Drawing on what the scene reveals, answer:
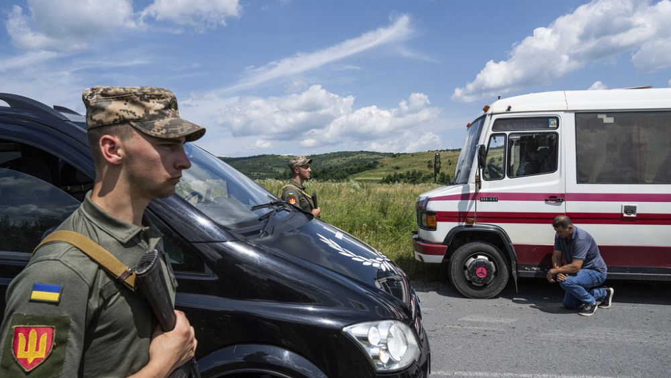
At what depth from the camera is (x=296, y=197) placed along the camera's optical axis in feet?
20.2

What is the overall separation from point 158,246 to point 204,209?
1.11 m

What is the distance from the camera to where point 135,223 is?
1444 millimetres

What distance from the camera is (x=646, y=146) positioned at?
6305 millimetres

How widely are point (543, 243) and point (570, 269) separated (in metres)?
0.50

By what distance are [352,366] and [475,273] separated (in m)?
4.81

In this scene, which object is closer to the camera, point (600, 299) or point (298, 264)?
point (298, 264)

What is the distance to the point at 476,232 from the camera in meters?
6.72

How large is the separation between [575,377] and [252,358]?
128 inches

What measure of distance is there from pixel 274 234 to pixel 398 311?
81 centimetres

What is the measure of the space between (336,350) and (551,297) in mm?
5608

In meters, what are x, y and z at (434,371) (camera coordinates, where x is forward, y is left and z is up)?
(4.32, -0.91, -1.68)

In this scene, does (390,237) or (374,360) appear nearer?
(374,360)

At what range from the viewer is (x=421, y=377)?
2.46 meters

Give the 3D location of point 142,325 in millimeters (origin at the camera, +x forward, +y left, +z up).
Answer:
(1327, 544, -386)

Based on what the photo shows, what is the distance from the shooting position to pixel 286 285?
2.31 metres

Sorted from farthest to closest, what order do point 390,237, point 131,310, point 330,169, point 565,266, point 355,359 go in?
point 330,169 > point 390,237 > point 565,266 > point 355,359 > point 131,310

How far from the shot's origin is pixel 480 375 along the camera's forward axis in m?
4.19

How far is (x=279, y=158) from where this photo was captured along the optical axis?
56312 millimetres

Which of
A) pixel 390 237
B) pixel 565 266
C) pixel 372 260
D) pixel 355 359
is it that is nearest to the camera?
pixel 355 359

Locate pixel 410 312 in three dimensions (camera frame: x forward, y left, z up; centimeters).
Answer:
(268, -43, -70)

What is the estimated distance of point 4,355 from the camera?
1.09m

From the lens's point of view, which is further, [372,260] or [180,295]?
[372,260]
